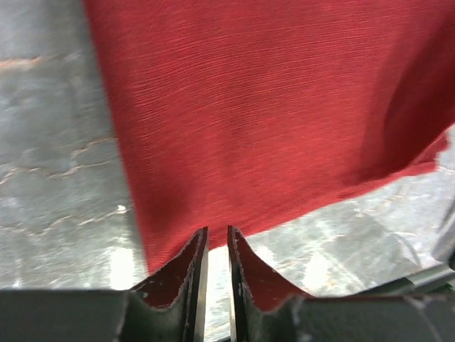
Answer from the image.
gripper lateral delta to the cloth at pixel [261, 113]	22mm right.
the cloth forward offset from the fingertips along the approach axis	50mm.
